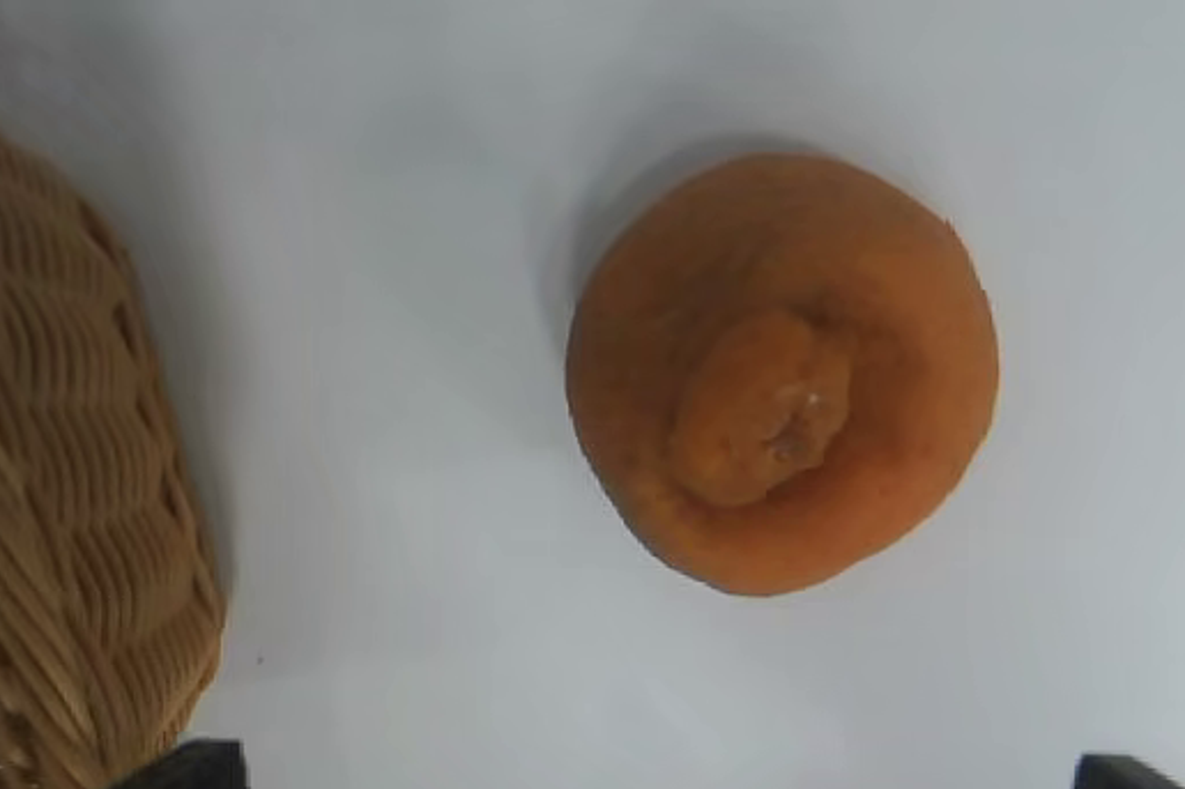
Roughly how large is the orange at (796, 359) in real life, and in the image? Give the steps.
True size ≈ 8.1 cm
Edges: (592, 462), (972, 272)
Apparent size = √((972 - 592)² + (462 - 272)²) = 425 px
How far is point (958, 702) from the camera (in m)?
0.264
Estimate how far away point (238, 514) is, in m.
0.285
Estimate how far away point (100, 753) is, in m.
0.212
